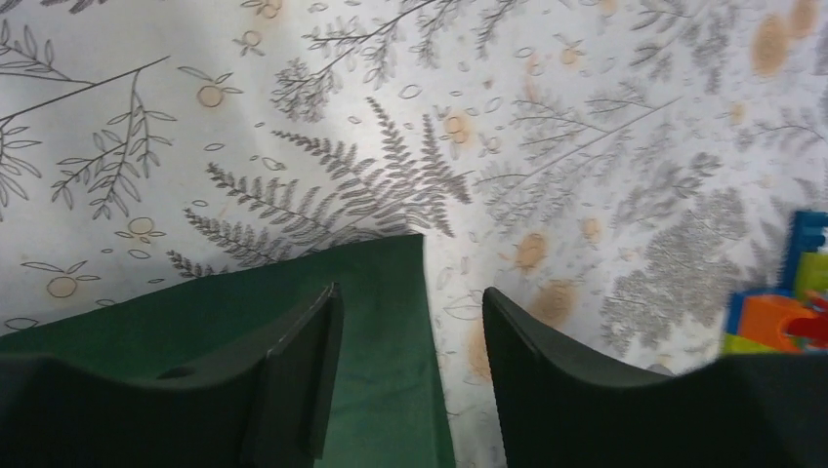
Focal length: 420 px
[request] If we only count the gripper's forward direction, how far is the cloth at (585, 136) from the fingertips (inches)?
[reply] 4.5 inches
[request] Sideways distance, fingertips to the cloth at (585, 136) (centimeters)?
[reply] right by 9.8 centimeters
